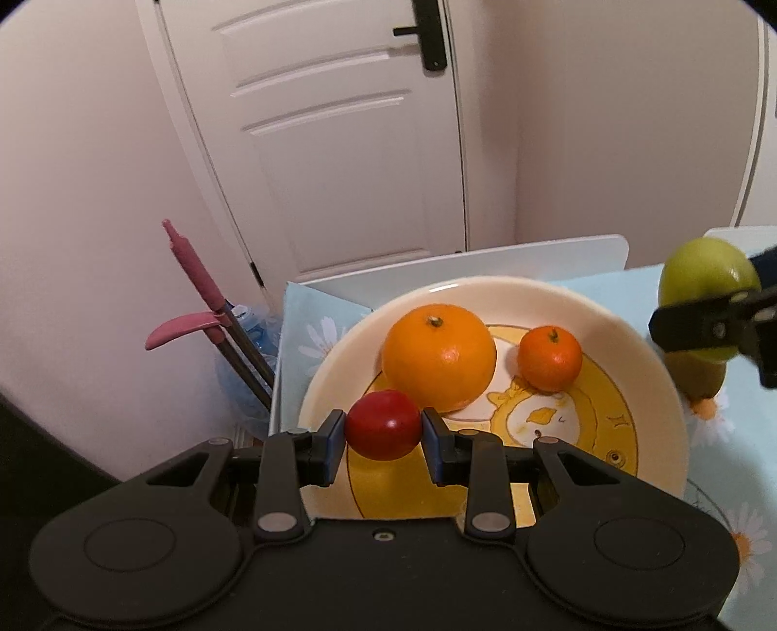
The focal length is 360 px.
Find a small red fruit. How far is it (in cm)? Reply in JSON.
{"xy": [384, 425], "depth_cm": 13.9}
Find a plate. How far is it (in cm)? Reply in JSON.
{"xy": [651, 389], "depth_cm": 15.8}
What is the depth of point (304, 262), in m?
1.244
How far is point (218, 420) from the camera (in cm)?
92.6
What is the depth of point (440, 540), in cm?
5.5
